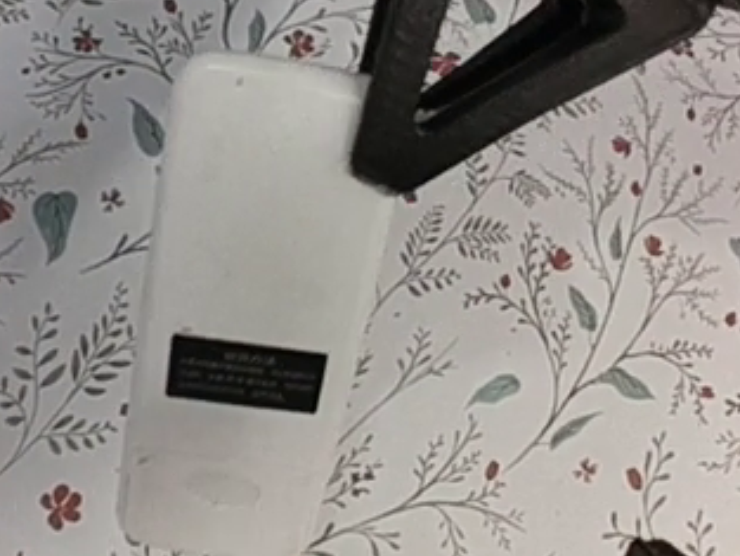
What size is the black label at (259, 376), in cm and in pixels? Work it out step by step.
True span ≈ 3.6 cm
Edges: (168, 364), (320, 385)
Apparent span = √((320 - 168)² + (385 - 364)²) = 153 px
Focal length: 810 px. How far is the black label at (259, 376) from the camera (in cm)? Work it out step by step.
Depth = focal length × true span / apparent span = 810 × 3.6 / 153 = 19.1 cm
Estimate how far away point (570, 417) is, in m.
0.329
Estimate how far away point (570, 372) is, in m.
0.338
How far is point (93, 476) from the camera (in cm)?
29.4
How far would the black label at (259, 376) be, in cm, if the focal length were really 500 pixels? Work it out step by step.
Depth = focal length × true span / apparent span = 500 × 3.6 / 153 = 11.8 cm
